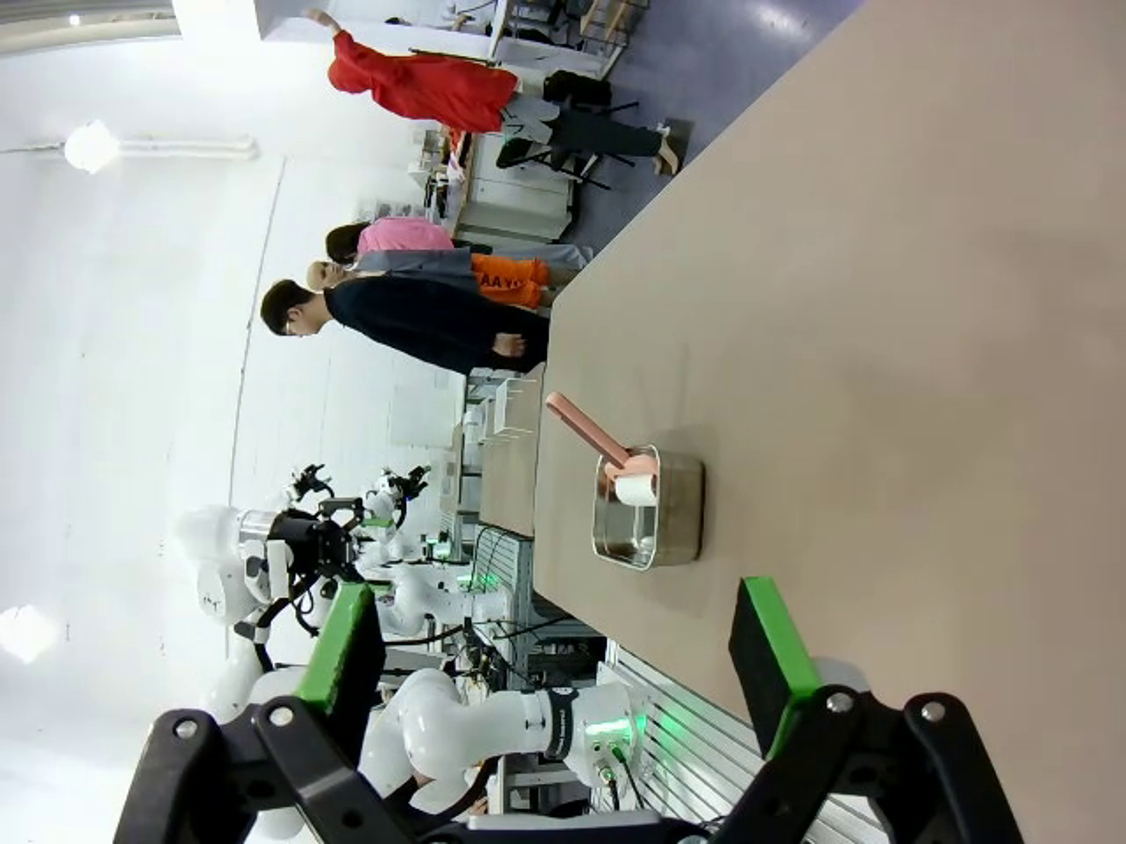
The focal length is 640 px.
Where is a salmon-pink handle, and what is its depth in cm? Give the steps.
Pixel: (560, 405)
Edges: (548, 395), (625, 462)
Span in pixels = √((625 - 548)² + (462 - 395)²) = 102 px
Actual span ≈ 10.9 cm
Distance from the camera = focal length · actual span / span in pixels = 640 · 10.9 / 102 = 68.4 cm
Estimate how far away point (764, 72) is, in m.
2.196
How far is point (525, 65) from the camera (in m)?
4.199
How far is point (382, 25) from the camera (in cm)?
361.2
